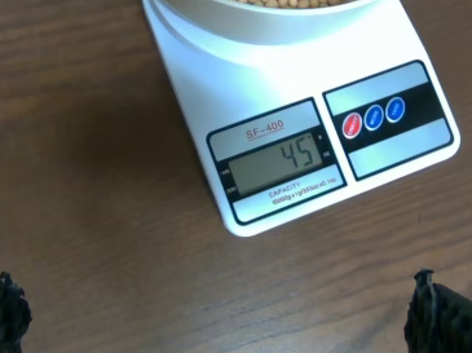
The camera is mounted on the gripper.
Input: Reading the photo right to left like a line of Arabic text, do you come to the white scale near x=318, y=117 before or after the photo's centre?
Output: before
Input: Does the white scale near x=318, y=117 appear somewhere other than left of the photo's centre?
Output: yes
